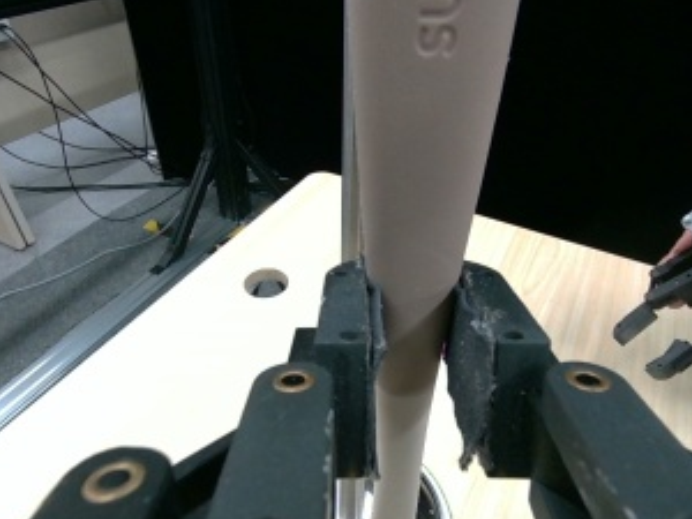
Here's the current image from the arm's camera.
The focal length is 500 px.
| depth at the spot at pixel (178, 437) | 41 cm |
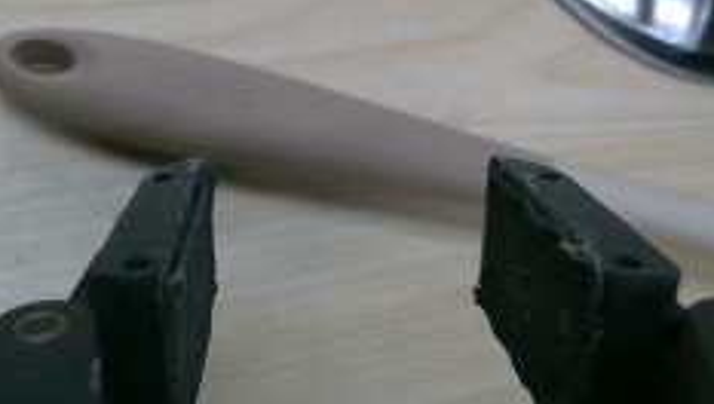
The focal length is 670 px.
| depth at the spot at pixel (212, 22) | 16 cm |
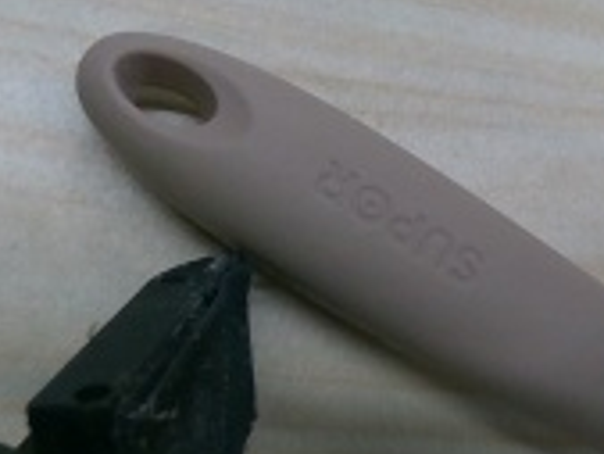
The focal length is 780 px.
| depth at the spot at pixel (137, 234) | 11 cm |
